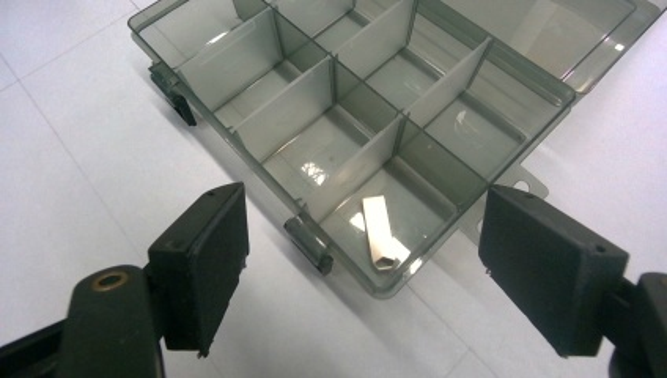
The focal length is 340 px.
What is the depth value of the small white strip seen at column 379, row 233?
Answer:
17.3 centimeters from the camera.
What distance is the spot at pixel column 162, row 115 from the camera at?
Answer:
Depth: 21.1 centimeters.
Find which of the spot at pixel column 22, row 284 and the spot at pixel column 449, row 226 lies farther from the camera.
Answer:
The spot at pixel column 22, row 284 is further.
Give me the depth of the spot at pixel column 655, row 189.
Answer:
Close to 17.9 centimeters.
